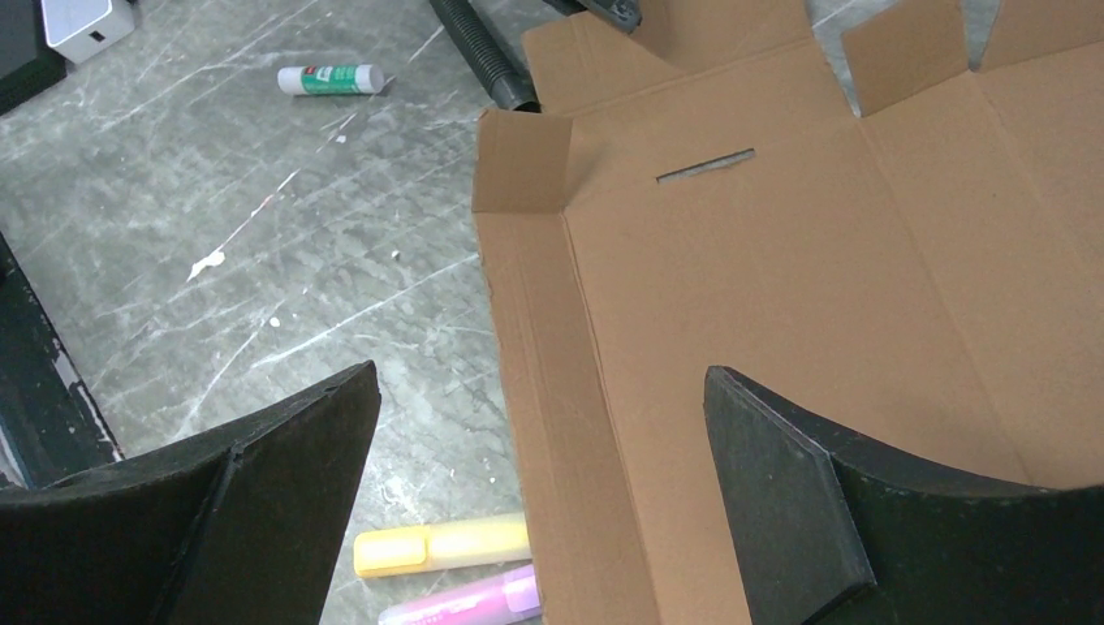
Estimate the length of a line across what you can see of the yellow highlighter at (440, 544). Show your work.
Actual span: about 2.2 cm
Edge pixels: (438, 525), (443, 569)
Span in pixels = sqrt((443 - 438)^2 + (569 - 525)^2) = 44 px
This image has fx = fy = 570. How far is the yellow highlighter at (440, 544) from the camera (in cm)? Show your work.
Distance = focal length * actual span / span in pixels = 570 * 2.2 / 44 = 28.5 cm
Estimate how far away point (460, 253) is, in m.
0.363
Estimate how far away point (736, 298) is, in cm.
31.4
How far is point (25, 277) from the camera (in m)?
0.450
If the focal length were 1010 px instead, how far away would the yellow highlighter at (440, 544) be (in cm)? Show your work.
Distance = focal length * actual span / span in pixels = 1010 * 2.2 / 44 = 50.5 cm
